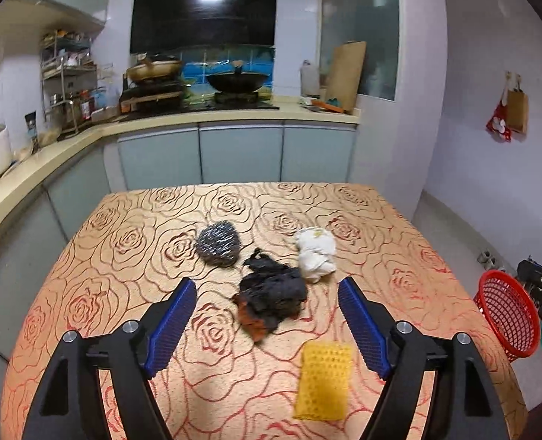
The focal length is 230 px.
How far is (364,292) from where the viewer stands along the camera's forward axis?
0.856ft

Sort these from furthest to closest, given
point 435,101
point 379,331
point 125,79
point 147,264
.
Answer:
point 125,79, point 435,101, point 147,264, point 379,331

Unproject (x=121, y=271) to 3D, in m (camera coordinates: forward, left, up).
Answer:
(0.261, 0.204, -0.070)

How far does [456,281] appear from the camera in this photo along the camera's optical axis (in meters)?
0.27

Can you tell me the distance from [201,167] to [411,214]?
1.10 m

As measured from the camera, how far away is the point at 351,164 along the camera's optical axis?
1.12 metres

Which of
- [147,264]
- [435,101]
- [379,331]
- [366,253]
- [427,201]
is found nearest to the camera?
[379,331]

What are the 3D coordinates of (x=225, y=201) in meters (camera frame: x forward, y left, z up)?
(0.433, 0.086, 0.036)

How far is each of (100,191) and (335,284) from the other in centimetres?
93.4

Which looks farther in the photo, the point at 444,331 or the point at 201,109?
the point at 201,109

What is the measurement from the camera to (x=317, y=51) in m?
1.21

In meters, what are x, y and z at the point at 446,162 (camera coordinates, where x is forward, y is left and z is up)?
(1.712, -1.721, 0.565)

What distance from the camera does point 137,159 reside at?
833 millimetres

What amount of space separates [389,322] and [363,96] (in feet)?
3.69

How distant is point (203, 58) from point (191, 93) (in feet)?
0.77

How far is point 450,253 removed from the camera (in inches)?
52.58

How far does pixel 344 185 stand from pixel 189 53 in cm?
125.1

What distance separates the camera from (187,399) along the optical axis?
145 millimetres

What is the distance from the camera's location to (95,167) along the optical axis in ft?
2.30

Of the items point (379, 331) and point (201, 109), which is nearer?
point (379, 331)

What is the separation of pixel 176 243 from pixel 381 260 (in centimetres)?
30.5

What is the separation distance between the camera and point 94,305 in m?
0.21
